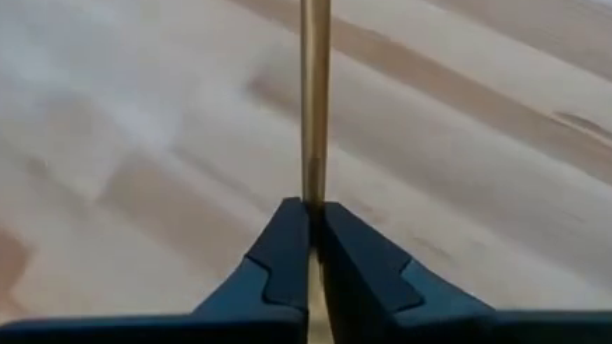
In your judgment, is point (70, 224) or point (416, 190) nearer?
point (416, 190)

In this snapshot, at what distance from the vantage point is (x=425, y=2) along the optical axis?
230mm

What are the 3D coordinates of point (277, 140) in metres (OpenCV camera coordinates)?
(-0.015, -0.017, 0.237)

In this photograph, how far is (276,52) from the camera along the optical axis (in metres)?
0.240

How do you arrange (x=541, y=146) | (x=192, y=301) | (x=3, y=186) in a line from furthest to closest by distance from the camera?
(x=3, y=186) > (x=192, y=301) > (x=541, y=146)

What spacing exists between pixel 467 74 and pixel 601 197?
0.081m

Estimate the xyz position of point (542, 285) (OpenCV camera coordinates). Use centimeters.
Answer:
(10.6, 5.1, 21.4)

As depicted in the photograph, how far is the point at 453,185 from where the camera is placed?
0.223 metres

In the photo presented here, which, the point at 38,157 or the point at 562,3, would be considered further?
the point at 38,157

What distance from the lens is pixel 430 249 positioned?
0.730ft

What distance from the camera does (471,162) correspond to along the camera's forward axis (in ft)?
0.729

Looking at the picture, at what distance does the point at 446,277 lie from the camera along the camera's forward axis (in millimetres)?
221

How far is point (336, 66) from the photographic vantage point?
23.5cm

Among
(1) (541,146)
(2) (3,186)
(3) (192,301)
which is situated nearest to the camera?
(1) (541,146)

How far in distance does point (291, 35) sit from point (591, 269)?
180mm

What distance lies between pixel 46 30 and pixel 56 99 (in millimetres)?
46

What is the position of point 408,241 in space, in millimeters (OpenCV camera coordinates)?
(49, 33, 224)

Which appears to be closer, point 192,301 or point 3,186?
point 192,301

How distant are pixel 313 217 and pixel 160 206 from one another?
0.554ft

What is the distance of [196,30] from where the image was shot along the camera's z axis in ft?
0.814

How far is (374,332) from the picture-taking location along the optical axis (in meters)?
0.068

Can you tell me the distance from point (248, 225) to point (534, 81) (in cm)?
15.7

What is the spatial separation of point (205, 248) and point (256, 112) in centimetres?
7.7
